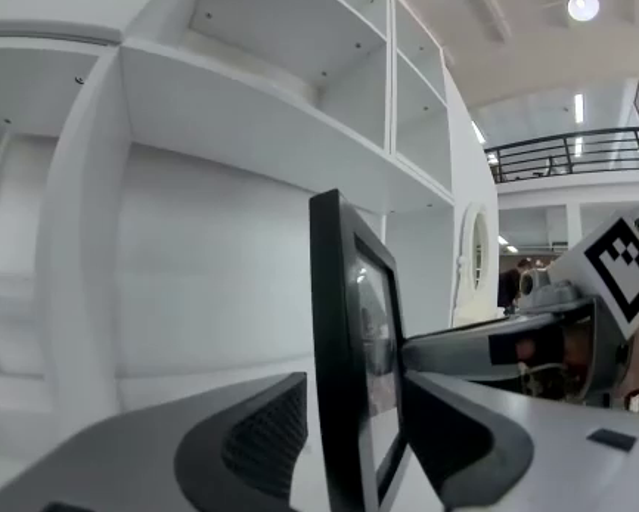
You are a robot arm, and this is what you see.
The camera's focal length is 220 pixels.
> How far is the point at <189, 248> from me, looking through this camera? No need to be exact.
0.4 metres
> Is the point at <509, 98> out past 2 metres from the camera? Reply YES or NO.
YES
> how much farther is the point at <486, 202> compared to the point at <275, 353>
No need to be exact.
1.0 metres
> What depth does the camera see the point at <560, 248> at? No need to be exact.
3.9 metres
> depth from camera for the point at <431, 160>
No need to be exact.
0.6 metres
